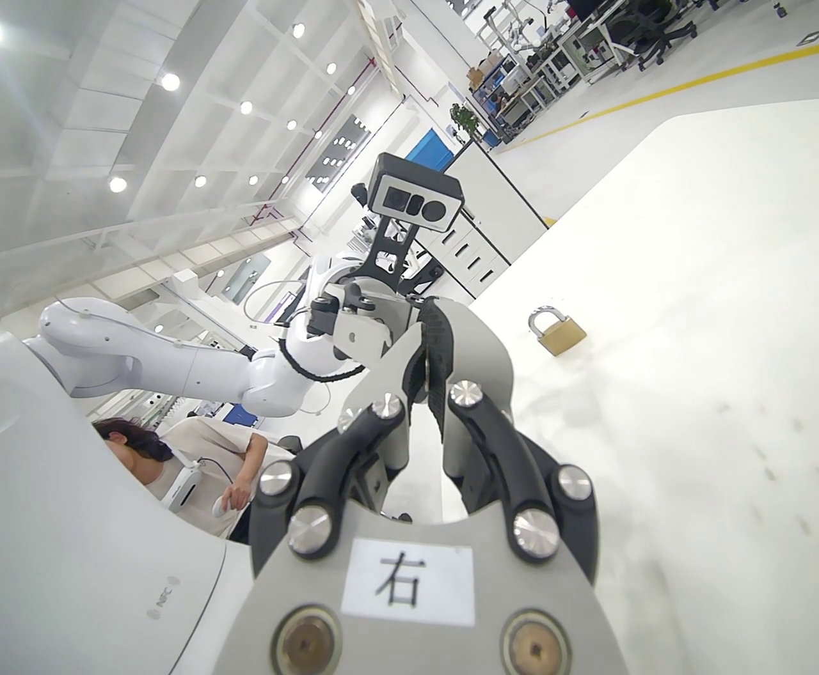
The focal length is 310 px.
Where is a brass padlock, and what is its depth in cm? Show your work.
Location: (561, 336)
Edges: (540, 342), (566, 316)
Size in pixels = √((566 - 540)² + (342 - 316)²) = 37 px
Physical size ≈ 4.0 cm
Depth = focal length × physical size / size in pixels = 310 × 4.0 / 37 = 33.5 cm
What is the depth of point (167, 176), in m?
3.597
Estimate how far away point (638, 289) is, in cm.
31.4
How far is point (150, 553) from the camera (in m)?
0.291
